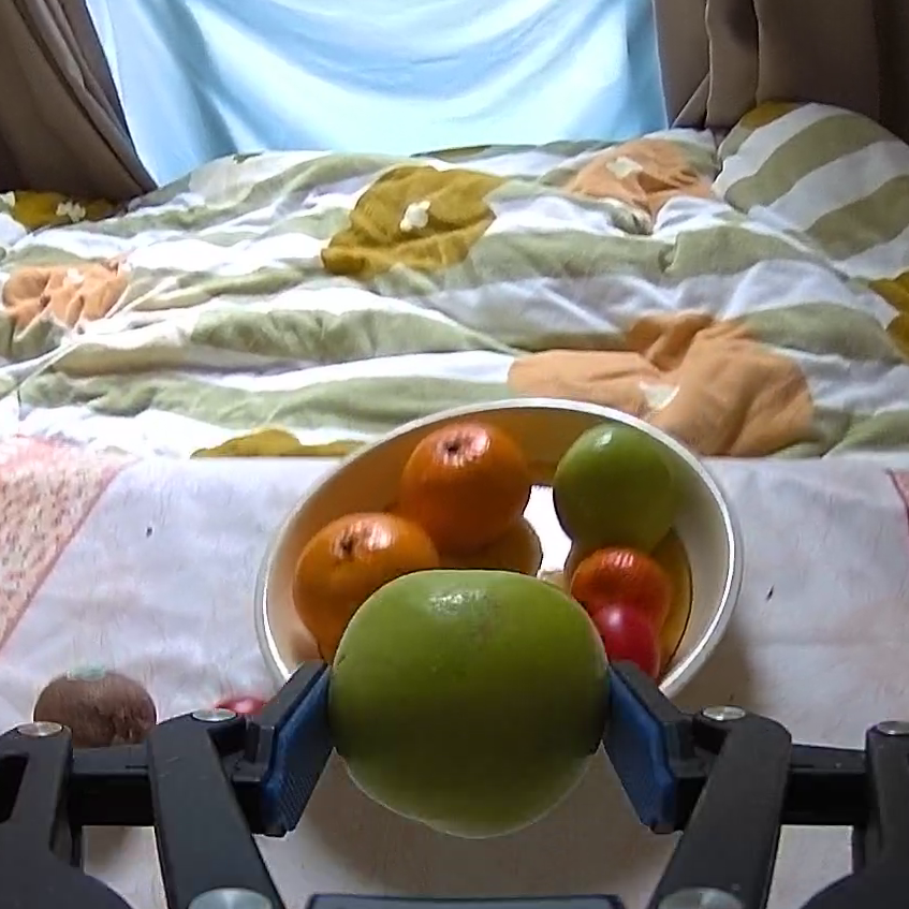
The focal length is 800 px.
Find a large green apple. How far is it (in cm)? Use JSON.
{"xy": [465, 678], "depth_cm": 11.7}
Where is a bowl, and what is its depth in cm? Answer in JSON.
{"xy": [704, 552], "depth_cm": 32.3}
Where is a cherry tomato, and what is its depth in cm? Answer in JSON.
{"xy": [626, 630], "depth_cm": 26.9}
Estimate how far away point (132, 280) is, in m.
1.119
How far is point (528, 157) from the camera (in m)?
1.229
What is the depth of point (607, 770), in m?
0.279
